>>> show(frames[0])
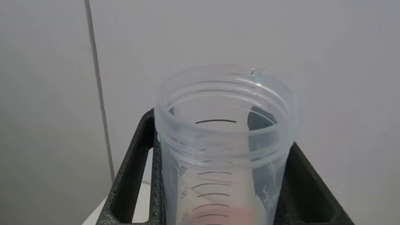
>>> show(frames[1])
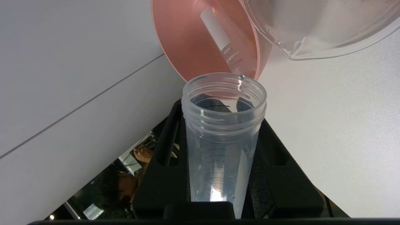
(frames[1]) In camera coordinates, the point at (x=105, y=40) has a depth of 0.294 m.
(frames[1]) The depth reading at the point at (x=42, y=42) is 0.227 m.
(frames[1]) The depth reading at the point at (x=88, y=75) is 0.313 m.
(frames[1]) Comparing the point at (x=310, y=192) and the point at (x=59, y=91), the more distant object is the point at (x=59, y=91).
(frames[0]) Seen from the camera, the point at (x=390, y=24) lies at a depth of 0.230 m.
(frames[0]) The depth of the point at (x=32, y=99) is 0.390 m.
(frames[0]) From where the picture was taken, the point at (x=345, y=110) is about 0.270 m away.
